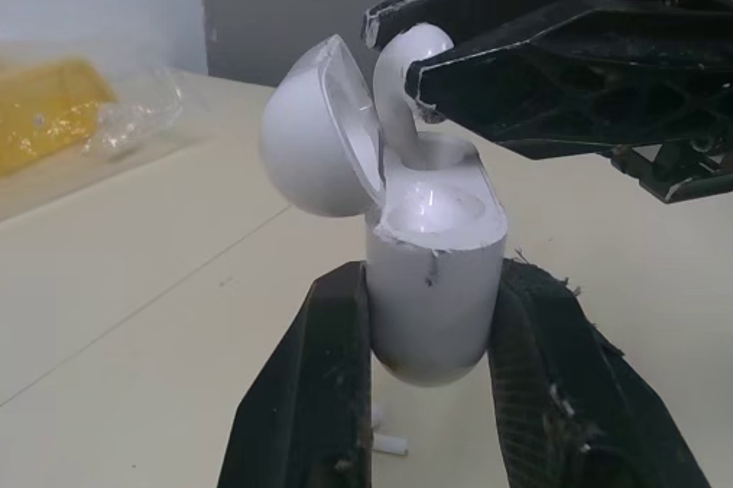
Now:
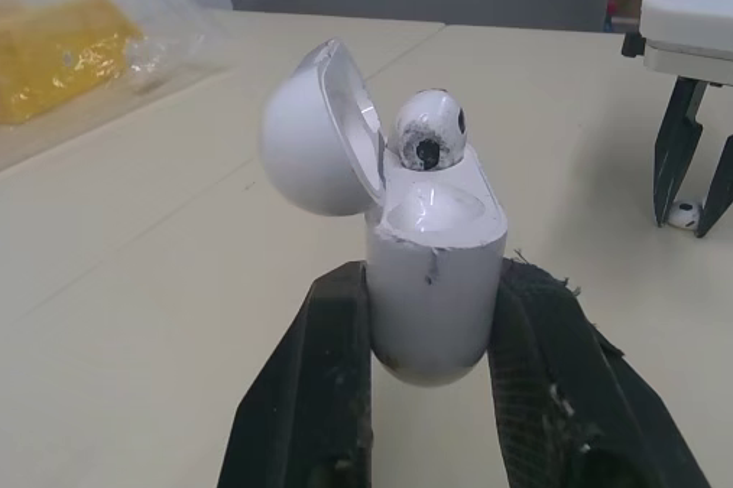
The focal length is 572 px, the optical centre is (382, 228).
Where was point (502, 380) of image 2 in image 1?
on the gripper
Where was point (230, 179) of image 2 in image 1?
[204, 267]
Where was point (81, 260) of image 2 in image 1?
[43, 352]
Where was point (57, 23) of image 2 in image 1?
[33, 87]
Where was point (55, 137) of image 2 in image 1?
[19, 204]
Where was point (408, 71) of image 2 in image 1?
hidden
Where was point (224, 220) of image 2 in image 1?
[198, 314]
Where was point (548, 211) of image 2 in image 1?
hidden
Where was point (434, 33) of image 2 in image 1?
hidden
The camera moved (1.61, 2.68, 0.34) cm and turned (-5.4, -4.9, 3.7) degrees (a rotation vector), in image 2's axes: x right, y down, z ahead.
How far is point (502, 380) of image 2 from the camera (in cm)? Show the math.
In image 1: it moves with the camera, so can't triangulate
Estimated depth ≈ 8.0 cm
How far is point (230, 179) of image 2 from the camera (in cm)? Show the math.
In image 1: (204, 267)
Lens distortion: small
Corrected for the turn = (204, 267) rotated by (5.4, 4.9, -3.7) degrees = (258, 222)
Shift in y = 222 − 179 = 43 px
Pixels from centre = 222 − 228 = -6 px
Depth = (focal length × move down − pixels from centre × move ahead) / shift = (572 × 2.68 − (-6) × 0.34) / 43 = (1532.96 − (-2.04)) / 43 = 1535 / 43 = 35.7 cm
